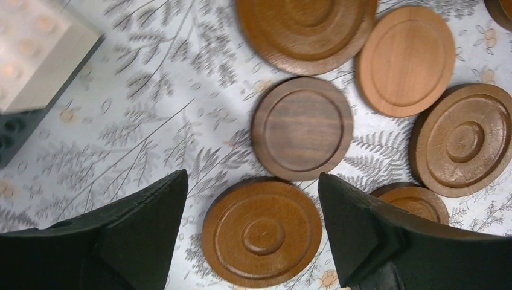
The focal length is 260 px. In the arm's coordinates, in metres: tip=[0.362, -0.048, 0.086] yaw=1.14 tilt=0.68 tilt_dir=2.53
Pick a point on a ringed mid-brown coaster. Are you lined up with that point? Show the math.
Ringed mid-brown coaster: pixel (261, 232)
Going straight down, the gripper lands at: (242, 152)
Error right in the image ≈ 0.017 m
Error up in the image ≈ -0.076 m
Image right, in the arm's axes = (cos(yaw), sin(yaw)) = (cos(1.14), sin(1.14)) = (0.418, 0.909)
Image up, in the arm's axes = (-sin(yaw), cos(yaw)) = (-0.909, 0.418)
Move = error right × image right + error up × image up = 0.017 × (0.418, 0.909) + (-0.076) × (-0.909, 0.418) = (0.076, -0.016) m
New position = tip + move = (0.362, -0.048) + (0.076, -0.016) = (0.438, -0.064) m
Distance to move = √(0.076² + (-0.016)²) = 0.078 m
Lined up (within 0.02 m)? 0.078 ≥ 0.02, so no
